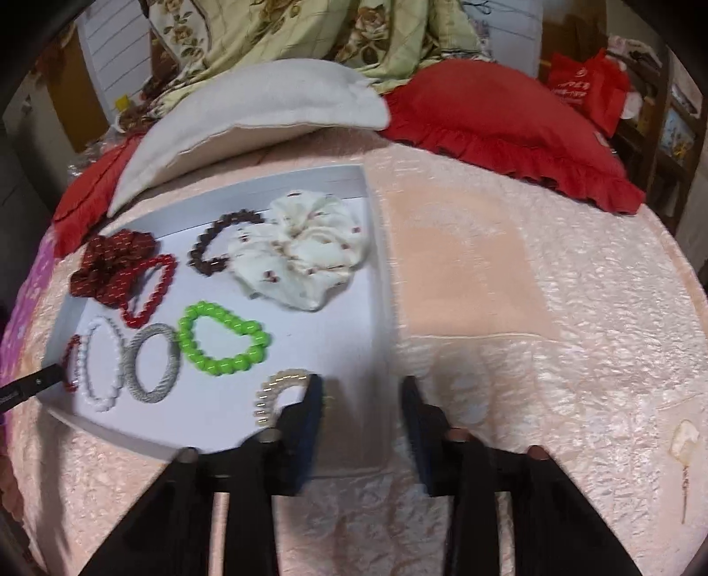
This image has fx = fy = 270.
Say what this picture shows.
It shows a robot gripper in front of a white tray of scrunchies and bracelets, set on a peach cover with cushions behind it.
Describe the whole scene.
A shallow white tray holding scrunchies and beaded bands in red, green, white, dark brown and other colours sits on a pale peach, textured cover. Behind it are a white cushion and red cushions, one with a ruffled edge, along with some patterned fabric. Two dark gripper fingers reach in from the bottom of the picture.
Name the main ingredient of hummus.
Chickpeas.
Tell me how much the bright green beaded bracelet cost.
I can't tell its price from the photo.
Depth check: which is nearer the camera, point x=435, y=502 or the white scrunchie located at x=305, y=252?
Point x=435, y=502.
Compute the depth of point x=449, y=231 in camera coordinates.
About 18.9 cm.
